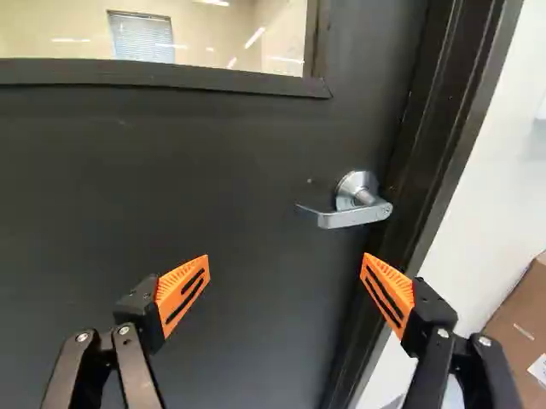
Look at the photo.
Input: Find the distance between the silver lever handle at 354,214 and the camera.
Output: roughly 28.4cm
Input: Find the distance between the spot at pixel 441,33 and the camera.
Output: roughly 25.1cm
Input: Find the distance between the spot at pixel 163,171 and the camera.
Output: roughly 24.4cm
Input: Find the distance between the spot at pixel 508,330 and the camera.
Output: roughly 78.1cm
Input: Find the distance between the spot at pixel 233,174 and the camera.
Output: roughly 27.3cm
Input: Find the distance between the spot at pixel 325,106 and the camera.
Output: roughly 27.5cm
